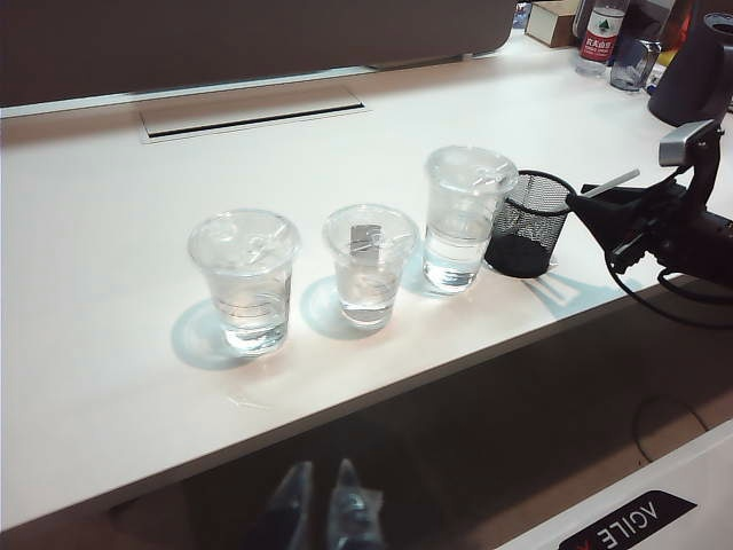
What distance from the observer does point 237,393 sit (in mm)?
488

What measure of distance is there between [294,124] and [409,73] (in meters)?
0.33

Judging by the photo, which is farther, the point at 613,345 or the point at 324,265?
the point at 613,345

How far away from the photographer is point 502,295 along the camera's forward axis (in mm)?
612

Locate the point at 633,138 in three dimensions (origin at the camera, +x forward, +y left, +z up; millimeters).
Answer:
(945, -466, 250)

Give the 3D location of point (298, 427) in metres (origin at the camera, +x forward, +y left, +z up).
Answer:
(0.479, 0.072, -0.140)

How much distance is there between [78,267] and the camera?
0.60 metres

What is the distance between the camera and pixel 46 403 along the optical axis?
465 millimetres

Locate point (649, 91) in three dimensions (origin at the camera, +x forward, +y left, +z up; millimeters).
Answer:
(1101, -576, 390)

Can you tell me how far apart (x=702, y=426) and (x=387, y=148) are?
3.726ft

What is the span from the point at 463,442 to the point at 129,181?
3.100 feet

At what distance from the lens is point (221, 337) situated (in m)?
0.54

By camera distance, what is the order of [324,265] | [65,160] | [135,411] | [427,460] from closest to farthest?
1. [135,411]
2. [324,265]
3. [65,160]
4. [427,460]

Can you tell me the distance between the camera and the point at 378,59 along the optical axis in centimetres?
106.6

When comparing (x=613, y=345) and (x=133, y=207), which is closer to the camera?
(x=133, y=207)

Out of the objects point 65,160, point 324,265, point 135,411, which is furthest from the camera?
point 65,160

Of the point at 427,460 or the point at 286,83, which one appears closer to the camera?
the point at 286,83

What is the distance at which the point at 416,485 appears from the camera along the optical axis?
1.18 m

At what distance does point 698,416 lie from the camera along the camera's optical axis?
137.5 centimetres

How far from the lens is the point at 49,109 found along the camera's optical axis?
863 millimetres

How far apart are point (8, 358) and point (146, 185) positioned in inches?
12.10

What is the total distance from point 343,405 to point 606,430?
107.1 centimetres

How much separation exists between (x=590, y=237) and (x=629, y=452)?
2.698 feet
